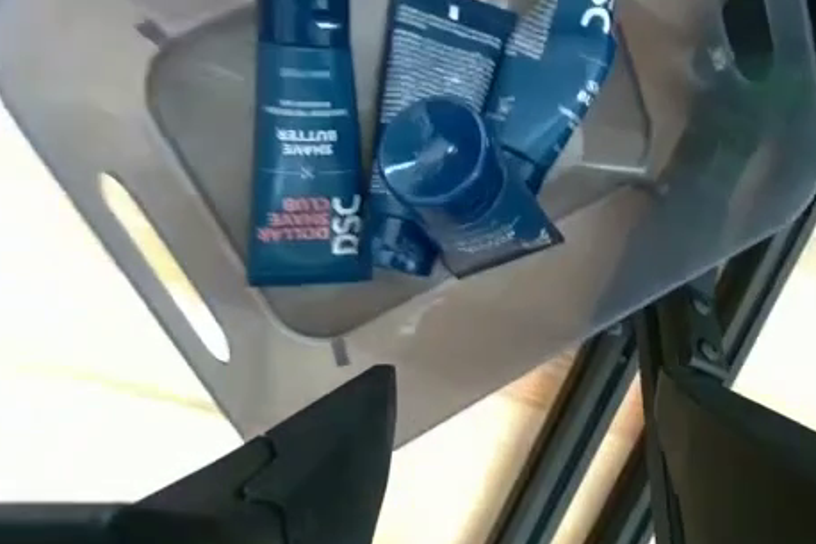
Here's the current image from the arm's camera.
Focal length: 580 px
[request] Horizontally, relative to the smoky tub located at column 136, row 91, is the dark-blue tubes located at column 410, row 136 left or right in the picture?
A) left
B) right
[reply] B)
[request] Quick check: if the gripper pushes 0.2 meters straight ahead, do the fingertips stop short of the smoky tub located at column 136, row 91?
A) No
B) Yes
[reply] A)
